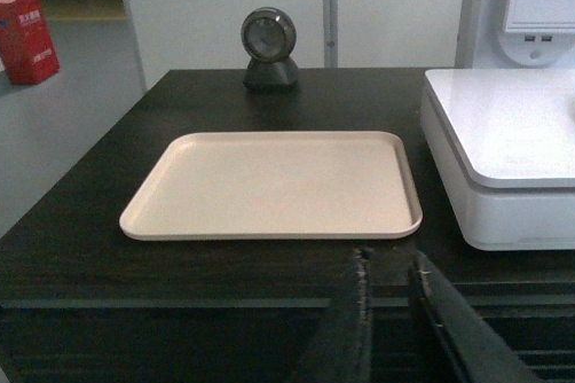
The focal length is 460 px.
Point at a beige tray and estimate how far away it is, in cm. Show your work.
Pixel: (300, 184)
Edge pixels: (139, 187), (412, 184)
Apparent span = √((412 - 139)² + (187 - 184)²) = 273 px
True span ≈ 30.4 cm
Depth = focal length × true span / apparent span = 460 × 30.4 / 273 = 51.2 cm
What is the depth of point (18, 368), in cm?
44.8
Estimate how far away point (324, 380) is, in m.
0.066
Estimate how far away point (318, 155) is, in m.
0.597
